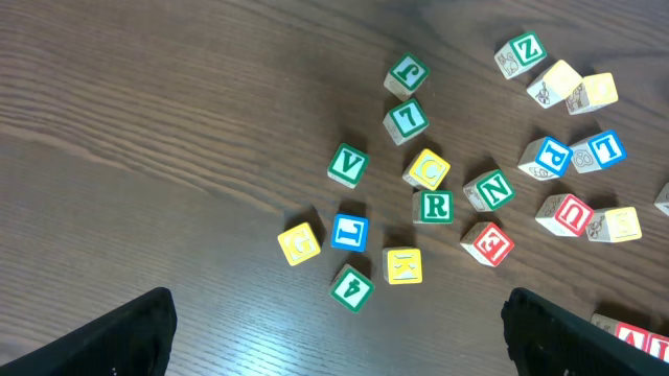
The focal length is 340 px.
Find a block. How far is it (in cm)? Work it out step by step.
Pixel: (521, 53)
Edges: (511, 41), (529, 69)
Apparent span = √((529 - 511)² + (69 - 41)²) = 33 px
Physical span ≈ 3.3 cm
Distance = focal length × physical span / apparent span = 340 × 3.3 / 33 = 34.0 cm
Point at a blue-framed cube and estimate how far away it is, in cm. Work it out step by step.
Pixel: (351, 226)
Edges: (347, 250), (353, 215)
Apparent span = √((353 - 347)² + (250 - 215)²) = 36 px
Physical span ≈ 3.2 cm
Distance = focal length × physical span / apparent span = 340 × 3.2 / 36 = 30.2 cm
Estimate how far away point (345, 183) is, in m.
0.325
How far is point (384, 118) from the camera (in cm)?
35.1
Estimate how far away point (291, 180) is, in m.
0.341
